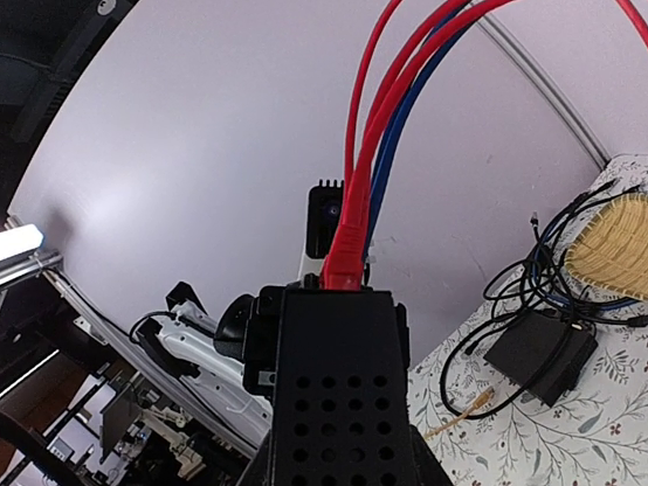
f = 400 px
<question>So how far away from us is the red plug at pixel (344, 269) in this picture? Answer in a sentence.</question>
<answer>The red plug at pixel (344, 269) is at a depth of 112 mm.</answer>
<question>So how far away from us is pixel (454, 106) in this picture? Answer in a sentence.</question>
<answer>Pixel (454, 106) is at a depth of 701 mm.</answer>
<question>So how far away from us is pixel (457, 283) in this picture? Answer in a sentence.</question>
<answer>Pixel (457, 283) is at a depth of 772 mm.</answer>
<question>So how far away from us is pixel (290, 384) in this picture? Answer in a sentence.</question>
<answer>Pixel (290, 384) is at a depth of 76 mm.</answer>
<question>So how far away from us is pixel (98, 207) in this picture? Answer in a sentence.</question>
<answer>Pixel (98, 207) is at a depth of 771 mm.</answer>
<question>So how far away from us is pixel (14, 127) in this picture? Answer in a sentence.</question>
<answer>Pixel (14, 127) is at a depth of 2217 mm.</answer>
